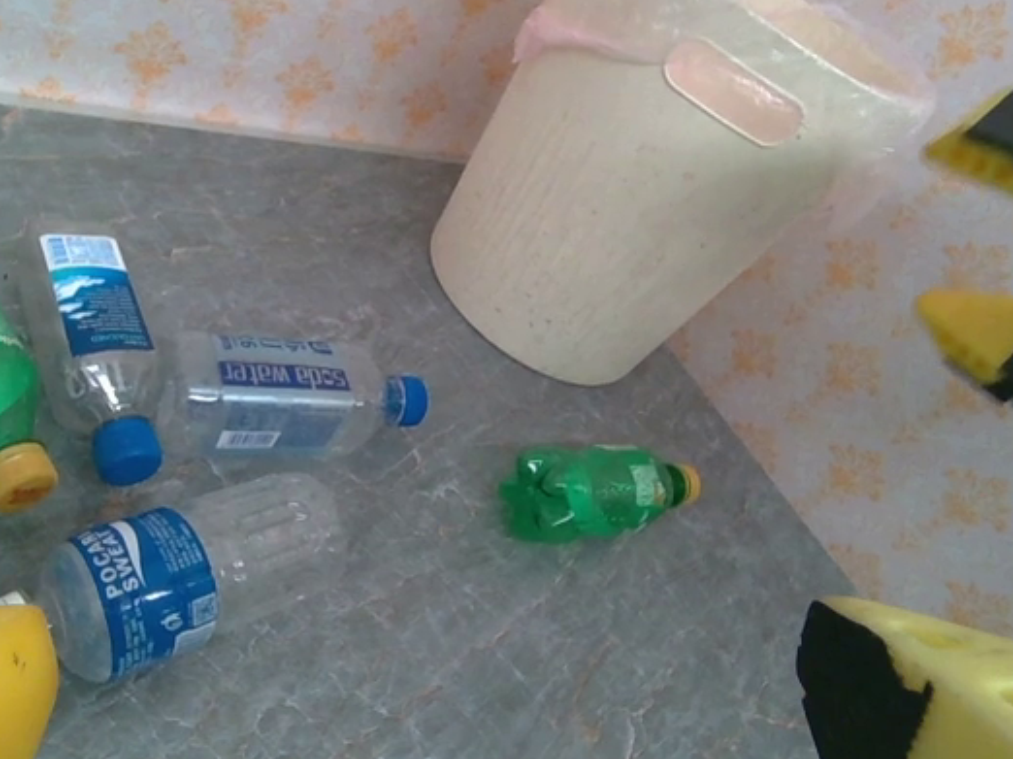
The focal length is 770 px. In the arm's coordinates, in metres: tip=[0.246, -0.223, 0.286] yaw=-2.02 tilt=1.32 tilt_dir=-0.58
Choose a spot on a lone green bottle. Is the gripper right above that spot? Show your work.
Lone green bottle: pixel (596, 492)
Going straight down, the gripper lands: below the picture
Gap right in the picture ≈ 0.230 m
Gap up in the picture ≈ 0.252 m
Picture right, in the arm's axes = (cos(yaw), sin(yaw)) = (cos(-2.02), sin(-2.02)) = (-0.434, -0.901)
Picture up, in the arm's axes = (-sin(yaw), cos(yaw)) = (0.901, -0.434)
Move = gap right × picture right + gap up × picture up = 0.230 × (-0.434, -0.901) + 0.252 × (0.901, -0.434) = (0.127, -0.317) m
Target = tip + move = (0.246, -0.223) + (0.127, -0.317) = (0.373, -0.540) m
Length of the move = √(0.127² + (-0.317)²) = 0.341 m
Lined up (within 0.02 m)? 0.341 ≥ 0.02, so no
